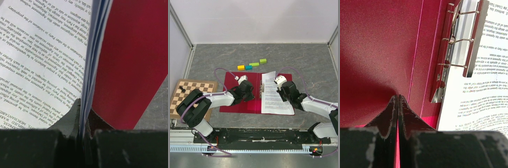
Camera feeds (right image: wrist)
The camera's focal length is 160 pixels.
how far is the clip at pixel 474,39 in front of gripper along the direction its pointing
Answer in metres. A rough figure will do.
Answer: 0.04 m
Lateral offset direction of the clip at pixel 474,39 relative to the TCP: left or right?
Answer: Right
